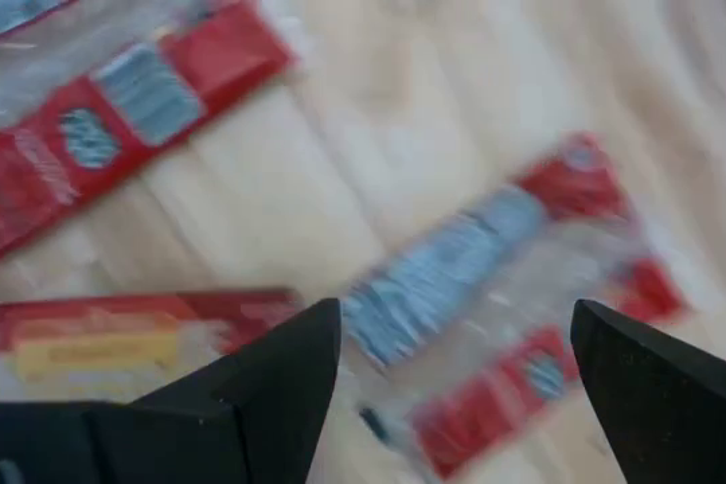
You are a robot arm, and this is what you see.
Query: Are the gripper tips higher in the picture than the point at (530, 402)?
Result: yes
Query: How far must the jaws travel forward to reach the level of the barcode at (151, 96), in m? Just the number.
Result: 0.106
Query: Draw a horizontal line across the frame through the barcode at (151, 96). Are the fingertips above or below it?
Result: below
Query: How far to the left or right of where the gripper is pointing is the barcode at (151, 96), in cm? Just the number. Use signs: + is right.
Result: -12.9
